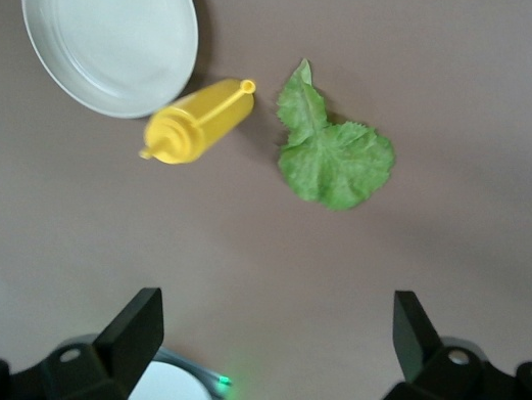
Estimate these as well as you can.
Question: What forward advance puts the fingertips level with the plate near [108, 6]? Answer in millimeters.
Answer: About 283 mm.

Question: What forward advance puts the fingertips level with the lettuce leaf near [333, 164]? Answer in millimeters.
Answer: About 268 mm.

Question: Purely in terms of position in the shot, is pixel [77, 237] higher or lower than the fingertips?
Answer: Higher.

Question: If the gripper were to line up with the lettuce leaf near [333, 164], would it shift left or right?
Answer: Right.

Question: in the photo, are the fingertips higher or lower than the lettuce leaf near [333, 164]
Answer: Lower.

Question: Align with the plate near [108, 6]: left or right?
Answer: Left.

